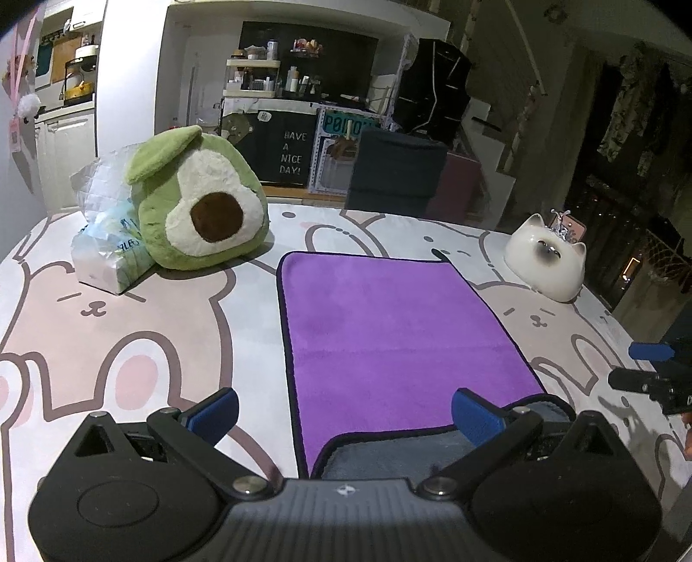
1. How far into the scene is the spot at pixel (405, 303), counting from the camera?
About 40.4 cm.
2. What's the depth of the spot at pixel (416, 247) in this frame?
The camera is 54.8 cm from the spot at pixel (416, 247).
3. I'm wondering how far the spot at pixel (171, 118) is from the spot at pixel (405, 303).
Close to 221.6 cm.
